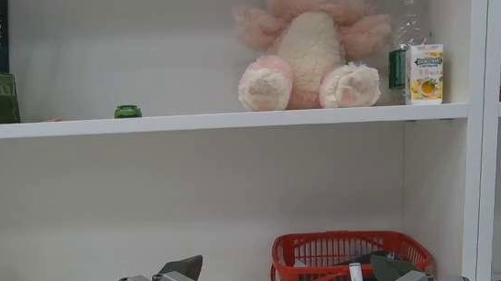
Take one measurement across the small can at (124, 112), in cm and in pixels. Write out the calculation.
Real span ≈ 3.6 cm
Edge pixels: (115, 112), (140, 112)
Span in pixels = 140 - 115 = 25 px
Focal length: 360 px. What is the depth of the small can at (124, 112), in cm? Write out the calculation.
Distance from the camera = focal length × real span / span in pixels = 360 × 3.6 / 25 = 51.8 cm
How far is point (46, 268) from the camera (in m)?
0.754
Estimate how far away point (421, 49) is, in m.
0.476
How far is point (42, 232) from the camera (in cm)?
74.2
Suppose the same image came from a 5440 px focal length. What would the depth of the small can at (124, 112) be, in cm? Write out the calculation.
Distance from the camera = focal length × real span / span in pixels = 5440 × 3.6 / 25 = 783.4 cm
